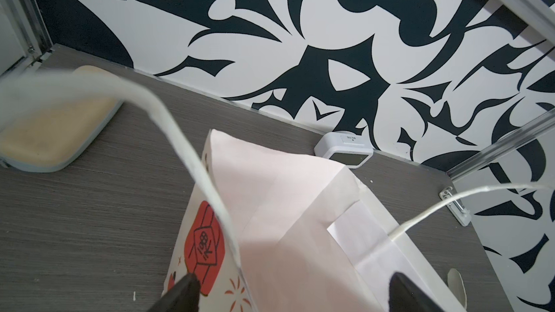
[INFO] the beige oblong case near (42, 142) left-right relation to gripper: Left.
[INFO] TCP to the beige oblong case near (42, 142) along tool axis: 21.0 cm.
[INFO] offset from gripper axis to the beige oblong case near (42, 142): Left: 32.1 cm / down: 2.2 cm.
